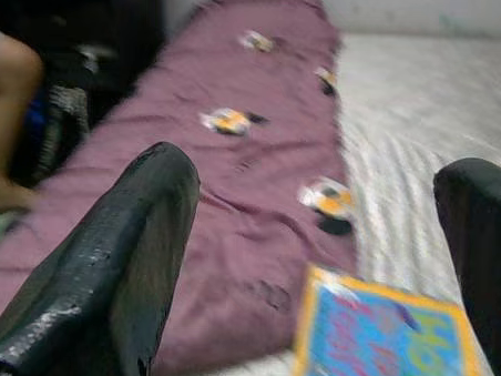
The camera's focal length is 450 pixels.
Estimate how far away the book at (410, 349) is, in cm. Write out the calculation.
Actual size ≈ 18.7 cm
Edges: (296, 337), (476, 356)
Size in pixels = √((476 − 296)² + (356 − 337)²) = 181 px
Distance from the camera = focal length × actual size / size in pixels = 450 × 18.7 / 181 = 46.5 cm
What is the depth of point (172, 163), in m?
0.091
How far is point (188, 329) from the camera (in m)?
0.425
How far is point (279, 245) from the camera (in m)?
0.563
